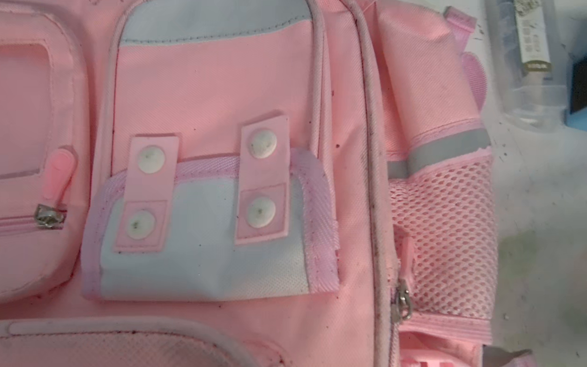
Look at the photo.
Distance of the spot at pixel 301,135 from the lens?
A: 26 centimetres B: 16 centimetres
B: 16 centimetres
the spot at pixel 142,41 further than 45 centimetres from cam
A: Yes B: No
B: No
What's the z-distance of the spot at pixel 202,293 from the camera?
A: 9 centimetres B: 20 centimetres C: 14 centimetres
C: 14 centimetres
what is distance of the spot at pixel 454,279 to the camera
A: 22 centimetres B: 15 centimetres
B: 15 centimetres
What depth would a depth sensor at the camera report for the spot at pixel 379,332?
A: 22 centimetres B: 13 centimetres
B: 13 centimetres
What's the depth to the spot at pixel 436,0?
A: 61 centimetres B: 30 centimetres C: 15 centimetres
B: 30 centimetres
